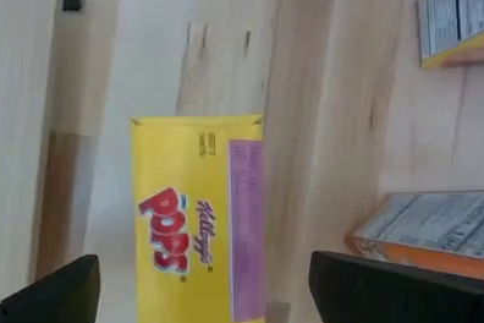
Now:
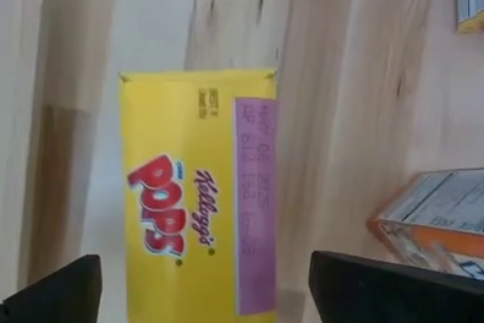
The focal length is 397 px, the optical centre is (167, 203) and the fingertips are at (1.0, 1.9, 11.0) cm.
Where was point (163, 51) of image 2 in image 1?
[159, 83]
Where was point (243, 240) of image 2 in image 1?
[237, 259]
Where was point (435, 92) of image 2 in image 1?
[403, 121]
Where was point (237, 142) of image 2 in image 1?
[231, 177]
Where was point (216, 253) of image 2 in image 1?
[214, 270]
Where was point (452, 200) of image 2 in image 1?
[418, 220]
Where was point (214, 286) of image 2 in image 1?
[212, 298]
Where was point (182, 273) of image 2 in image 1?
[186, 287]
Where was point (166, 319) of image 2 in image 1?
out of view
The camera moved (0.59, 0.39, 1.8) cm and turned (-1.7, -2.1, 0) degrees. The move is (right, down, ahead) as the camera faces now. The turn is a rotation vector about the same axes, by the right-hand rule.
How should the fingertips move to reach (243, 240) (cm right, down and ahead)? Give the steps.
Match in image 1: (237, 259)
Lens distortion: small
With the camera's turn undone = (237, 259) rotated by (1.7, 2.1, 0) degrees = (252, 247)
Disparity in x = 252 − 243 = 9 px, too small to triangulate
Depth ≈ 9.9 cm
Right of the camera = (x − centre x) × depth ÷ focal length = (243 − 167) × 9.9 ÷ 397 = 1.9 cm
Down from the camera = (y − centre y) × depth ÷ focal length = (240 − 203) × 9.9 ÷ 397 = 0.9 cm
From the fingertips = (right, down, depth) − fingertips = (1.9, 0.9, 9.9) − (1.0, 1.9, 11.0) = (0.9, -1.0, -1.1) cm
Would closing now pinch that exact spot? maybe
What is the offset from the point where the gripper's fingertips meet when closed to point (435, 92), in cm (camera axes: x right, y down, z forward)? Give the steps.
Match in image 1: (403, 121)
Lens distortion: small
With the camera's turn undone = (403, 121) rotated by (1.7, 2.1, 0) degrees = (425, 107)
Disparity in y = 107 − 92 = 15 px
Pixels from centre = 107 − 203 = -96 px
Depth = (focal length × move down − pixels from centre × move ahead) ÷ disparity = (397 × 0.39 − (-96) × 1.8) ÷ 15 = (154.83 − (-172.8)) ÷ 15 = 327.63 ÷ 15 = 21.8 cm
Right of the camera ≈ 14.9 cm
Down from the camera ≈ -6.2 cm
From the fingertips = (right, down, depth) − fingertips = (14.9, -6.2, 21.8) − (1.0, 1.9, 11.0) = (13.9, -8.1, 10.8) cm
Would closing now pinch that exact spot? no
